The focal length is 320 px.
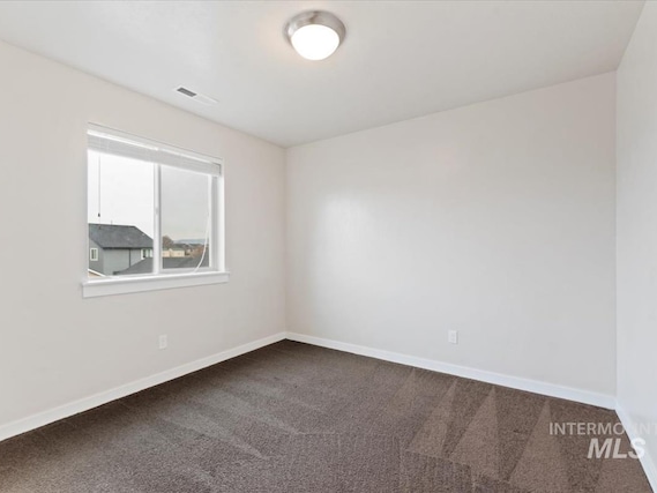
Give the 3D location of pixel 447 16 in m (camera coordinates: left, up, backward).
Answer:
(-0.69, 1.33, -1.89)

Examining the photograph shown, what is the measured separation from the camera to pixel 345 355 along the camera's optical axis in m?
3.73

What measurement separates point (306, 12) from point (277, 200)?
102 inches

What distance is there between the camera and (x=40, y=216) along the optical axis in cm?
220

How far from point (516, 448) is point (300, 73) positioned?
2.93 m

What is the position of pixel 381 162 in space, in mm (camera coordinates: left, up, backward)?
(-586, 937, -3614)

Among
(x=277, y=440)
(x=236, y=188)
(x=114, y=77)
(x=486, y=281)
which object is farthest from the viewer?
(x=236, y=188)

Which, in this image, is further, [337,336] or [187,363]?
[337,336]

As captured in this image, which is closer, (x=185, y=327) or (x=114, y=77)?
(x=114, y=77)

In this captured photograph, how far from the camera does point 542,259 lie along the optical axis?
9.03 ft

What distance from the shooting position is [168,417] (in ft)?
7.65

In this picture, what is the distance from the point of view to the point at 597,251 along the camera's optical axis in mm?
2541

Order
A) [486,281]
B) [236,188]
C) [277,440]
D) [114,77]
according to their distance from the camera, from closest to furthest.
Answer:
[277,440]
[114,77]
[486,281]
[236,188]

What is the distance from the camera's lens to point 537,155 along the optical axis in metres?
2.77

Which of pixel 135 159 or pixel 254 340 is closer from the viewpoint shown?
pixel 135 159

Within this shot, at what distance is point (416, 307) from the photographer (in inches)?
133

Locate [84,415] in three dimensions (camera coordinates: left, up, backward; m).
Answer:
(1.78, -1.23, -2.33)

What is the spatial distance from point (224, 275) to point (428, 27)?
285 cm

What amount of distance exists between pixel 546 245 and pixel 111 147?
3.68m

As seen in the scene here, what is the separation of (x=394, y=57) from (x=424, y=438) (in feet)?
8.46

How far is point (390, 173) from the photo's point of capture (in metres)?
3.55

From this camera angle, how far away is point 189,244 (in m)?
3.35

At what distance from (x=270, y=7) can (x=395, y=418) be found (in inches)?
109
